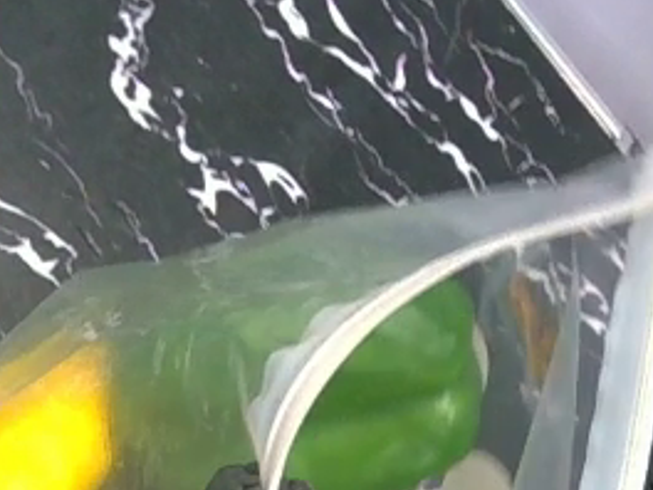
Operator: Which of point (609, 157) and point (115, 256) is at the front, depth-wise? Return JSON.
Robot: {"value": "point (115, 256)"}
Operator: Can you tell if point (102, 278) is more than 0.55 m away from the camera? Return JSON.
Robot: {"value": false}
Operator: Camera-to-point (525, 6) range? Report lengths in meters. No need to be exact. Return JSON.
Robot: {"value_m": 0.65}
Operator: Between point (525, 6) and point (102, 278), how far is it? Report lengths in meters. No need to be exact. Return JSON.
Robot: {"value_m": 0.34}
Operator: How much distance separates the camera from point (115, 6)? Report lengths in meters. No need to be exact. Return JSON.
Robot: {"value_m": 0.47}
